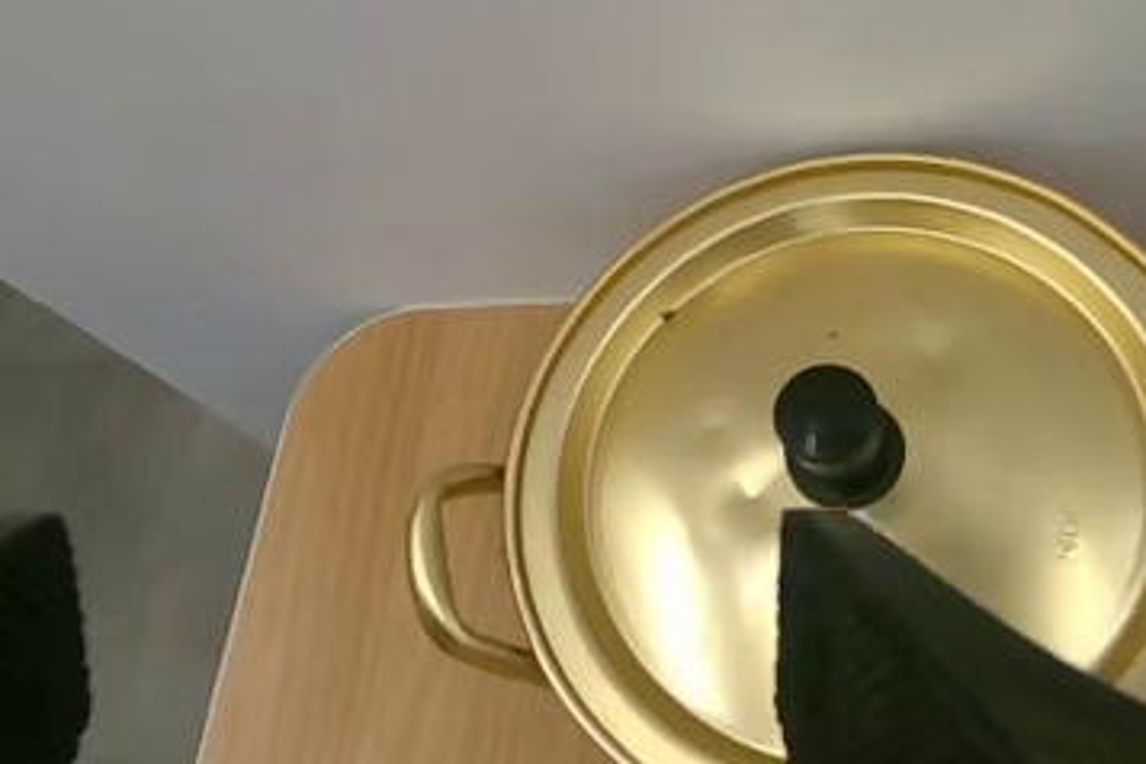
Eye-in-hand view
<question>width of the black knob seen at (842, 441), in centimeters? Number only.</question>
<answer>2.4</answer>
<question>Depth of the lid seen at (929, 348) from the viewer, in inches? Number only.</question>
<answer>11.9</answer>
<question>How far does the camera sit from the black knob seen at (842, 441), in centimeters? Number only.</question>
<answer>27.1</answer>
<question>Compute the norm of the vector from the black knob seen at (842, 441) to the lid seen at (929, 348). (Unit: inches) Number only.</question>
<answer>1.8</answer>
